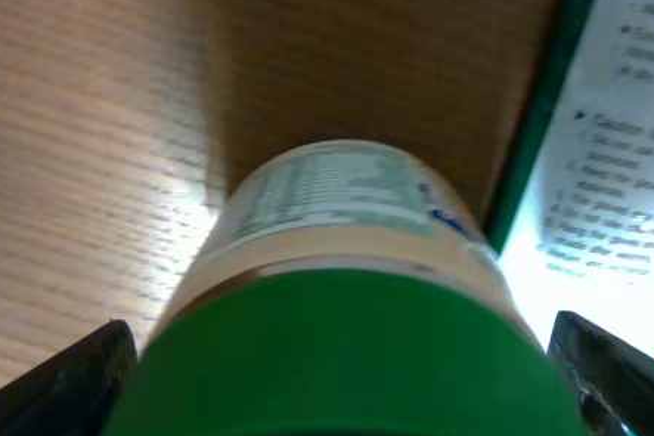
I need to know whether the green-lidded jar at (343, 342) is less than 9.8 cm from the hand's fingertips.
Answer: Yes
